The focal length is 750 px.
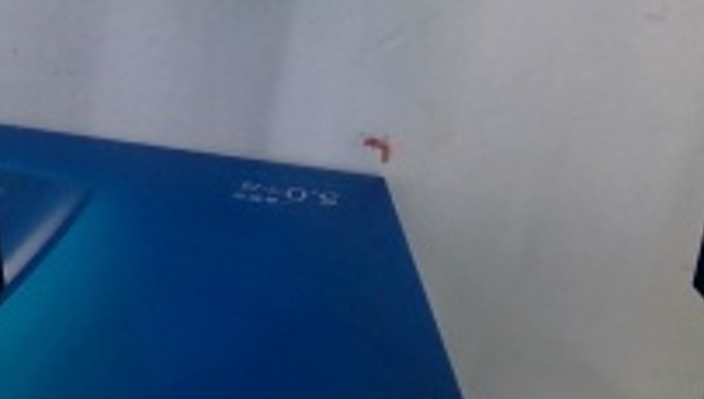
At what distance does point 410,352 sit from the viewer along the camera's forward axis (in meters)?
0.162

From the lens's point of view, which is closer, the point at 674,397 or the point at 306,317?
the point at 306,317

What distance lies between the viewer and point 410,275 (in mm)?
196

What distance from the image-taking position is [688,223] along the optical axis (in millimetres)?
288

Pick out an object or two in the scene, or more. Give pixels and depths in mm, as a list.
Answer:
- blue box (206, 355): 146 mm

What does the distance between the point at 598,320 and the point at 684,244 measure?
42 millimetres

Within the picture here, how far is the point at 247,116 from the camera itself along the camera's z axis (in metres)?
0.255

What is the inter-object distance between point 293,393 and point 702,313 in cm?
21.7

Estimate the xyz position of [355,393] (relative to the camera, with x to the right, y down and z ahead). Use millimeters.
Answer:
(0, 36, 145)

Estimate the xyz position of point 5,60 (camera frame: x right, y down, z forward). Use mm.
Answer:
(-117, -46, 239)

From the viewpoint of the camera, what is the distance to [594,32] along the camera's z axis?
257mm

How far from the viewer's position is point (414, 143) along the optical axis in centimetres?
26.6

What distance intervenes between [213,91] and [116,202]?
0.063 m

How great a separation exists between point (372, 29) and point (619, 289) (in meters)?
0.137

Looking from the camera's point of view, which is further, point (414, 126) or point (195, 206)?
point (414, 126)

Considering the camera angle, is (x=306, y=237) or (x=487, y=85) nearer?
(x=306, y=237)

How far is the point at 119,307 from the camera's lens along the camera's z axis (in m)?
0.156

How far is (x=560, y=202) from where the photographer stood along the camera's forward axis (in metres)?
0.280
